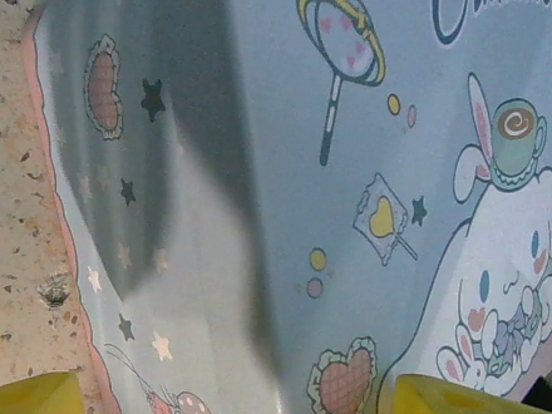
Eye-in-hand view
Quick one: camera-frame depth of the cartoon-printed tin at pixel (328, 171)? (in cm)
That's 7.3 centimetres.

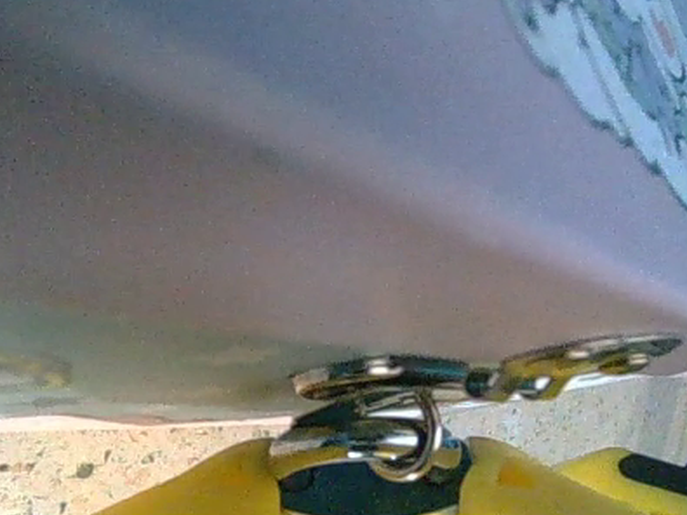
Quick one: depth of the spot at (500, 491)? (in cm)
That's 7.6 centimetres.

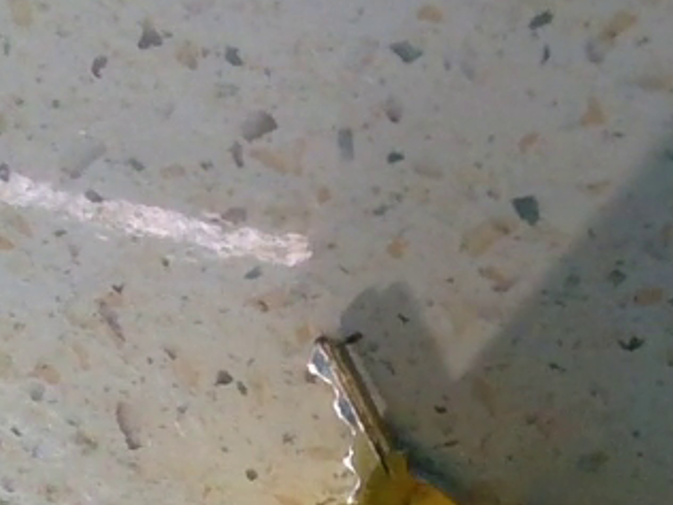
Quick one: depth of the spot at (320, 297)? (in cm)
That's 8.5 centimetres.

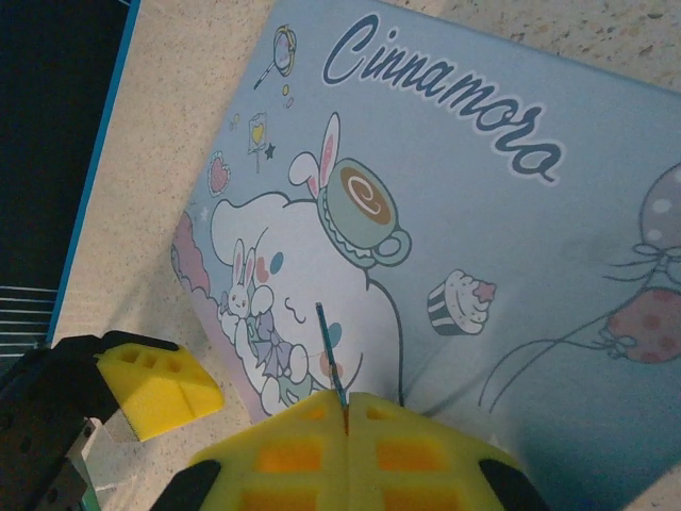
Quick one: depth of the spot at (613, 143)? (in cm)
That's 7.2 centimetres.

